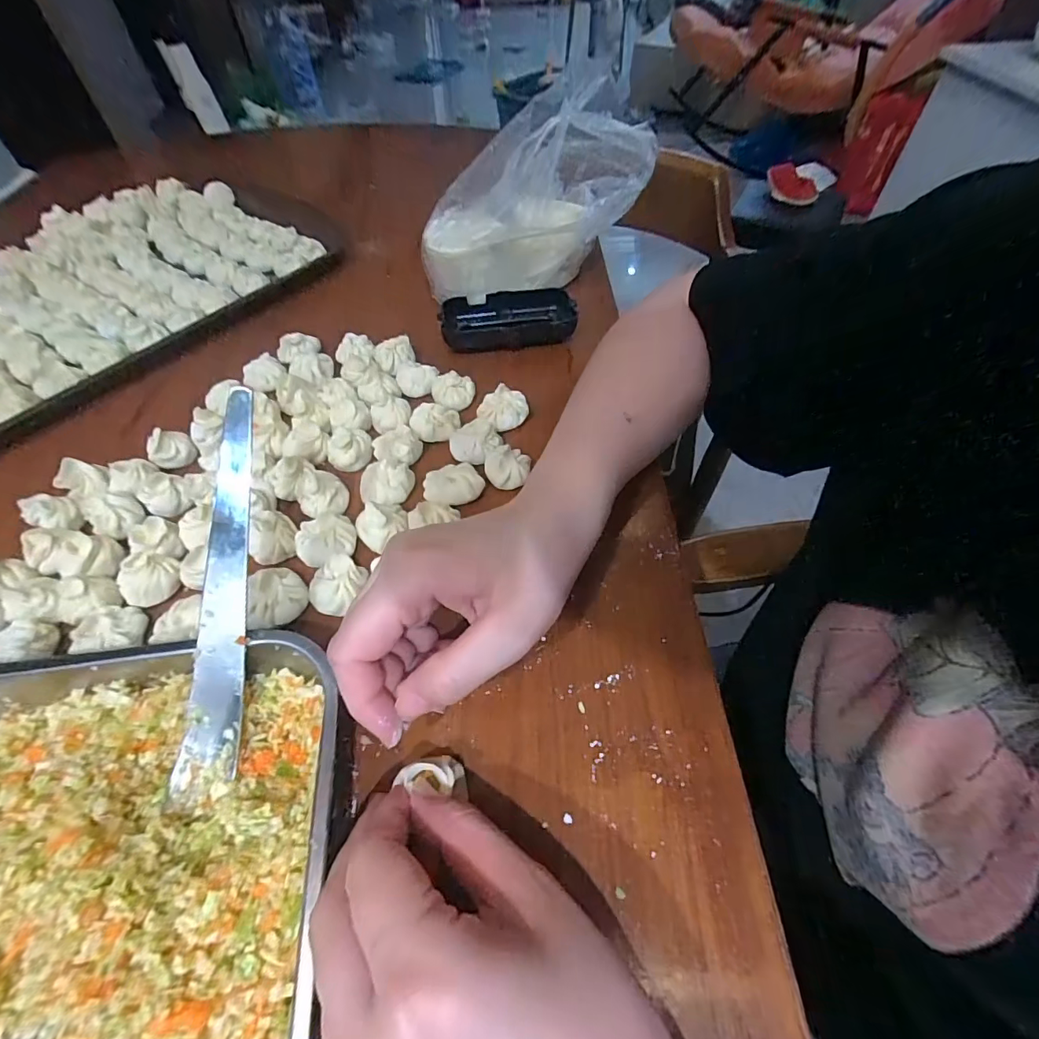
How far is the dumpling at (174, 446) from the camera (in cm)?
32.5
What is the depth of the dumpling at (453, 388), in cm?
35.9
